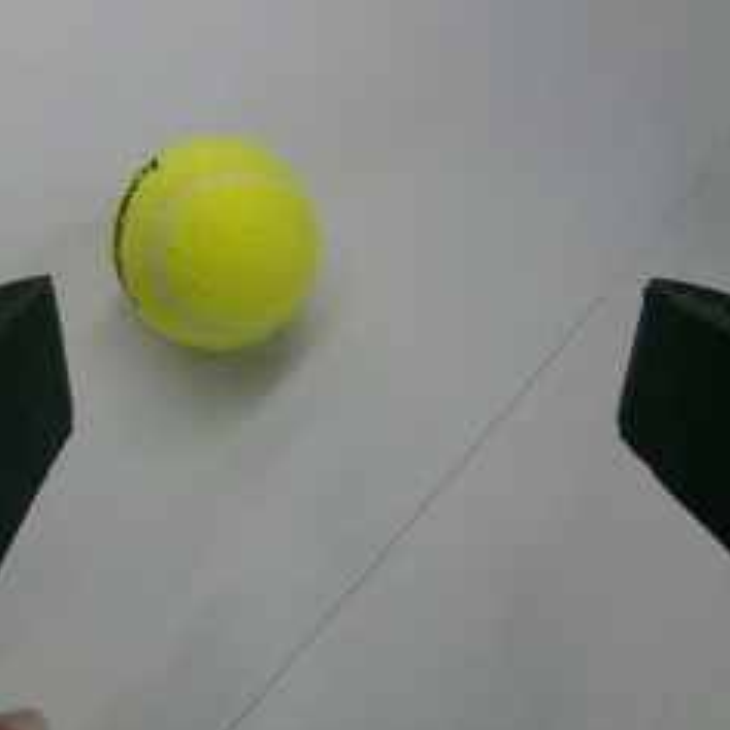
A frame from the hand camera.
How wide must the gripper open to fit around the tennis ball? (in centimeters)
6.1 centimeters.
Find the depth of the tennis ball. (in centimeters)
18.8 centimeters.
